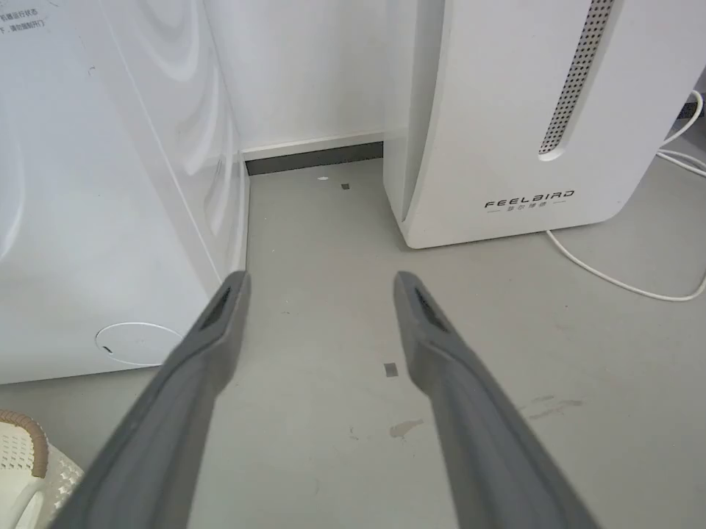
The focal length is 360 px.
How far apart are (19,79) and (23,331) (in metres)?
0.329

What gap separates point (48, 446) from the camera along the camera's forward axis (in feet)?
1.007

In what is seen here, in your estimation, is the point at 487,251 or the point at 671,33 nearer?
the point at 671,33

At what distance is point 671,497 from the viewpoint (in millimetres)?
419

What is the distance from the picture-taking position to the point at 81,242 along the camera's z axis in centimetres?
31.6

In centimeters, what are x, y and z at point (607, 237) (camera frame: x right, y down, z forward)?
(45.2, -4.8, 68.7)

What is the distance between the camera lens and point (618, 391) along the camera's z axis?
504 mm

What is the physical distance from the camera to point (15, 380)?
47.5 centimetres

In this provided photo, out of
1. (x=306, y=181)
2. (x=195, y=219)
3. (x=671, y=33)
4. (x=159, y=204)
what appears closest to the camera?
(x=159, y=204)

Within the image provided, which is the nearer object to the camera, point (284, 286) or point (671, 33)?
point (671, 33)

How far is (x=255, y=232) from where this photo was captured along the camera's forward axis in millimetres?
745

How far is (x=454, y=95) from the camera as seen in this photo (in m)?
0.447

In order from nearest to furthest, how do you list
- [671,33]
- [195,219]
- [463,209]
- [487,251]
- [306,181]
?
[195,219] < [671,33] < [463,209] < [487,251] < [306,181]

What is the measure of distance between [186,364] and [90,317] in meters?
0.424

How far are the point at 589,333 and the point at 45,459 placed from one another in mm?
685

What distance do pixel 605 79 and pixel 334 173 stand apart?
0.551 m

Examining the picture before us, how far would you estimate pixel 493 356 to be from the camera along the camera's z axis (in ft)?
1.776

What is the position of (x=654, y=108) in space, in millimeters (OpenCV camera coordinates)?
(397, -207, 503)

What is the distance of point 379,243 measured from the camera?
70.5cm

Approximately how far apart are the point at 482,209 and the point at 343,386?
1.172 feet

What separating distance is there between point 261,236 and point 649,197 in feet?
2.543

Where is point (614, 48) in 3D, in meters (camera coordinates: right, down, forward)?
(0.299, -0.247, 0.431)
